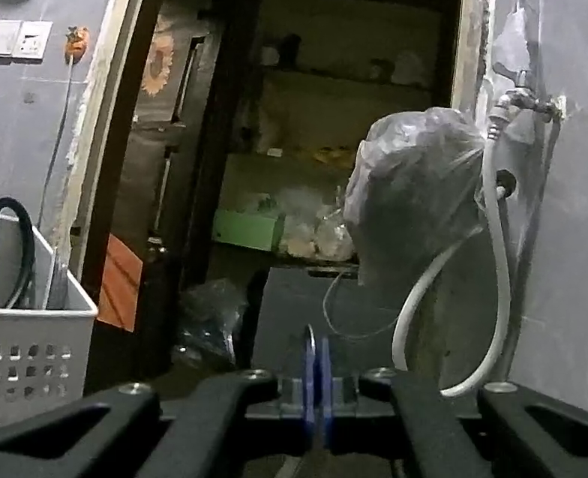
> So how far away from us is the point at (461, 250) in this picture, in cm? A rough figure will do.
89
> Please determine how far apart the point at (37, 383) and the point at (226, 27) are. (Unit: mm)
1876
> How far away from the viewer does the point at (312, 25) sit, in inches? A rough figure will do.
93
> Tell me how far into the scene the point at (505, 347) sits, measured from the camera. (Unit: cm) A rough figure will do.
86
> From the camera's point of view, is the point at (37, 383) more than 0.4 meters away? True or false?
false
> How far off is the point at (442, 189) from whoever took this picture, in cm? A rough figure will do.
81
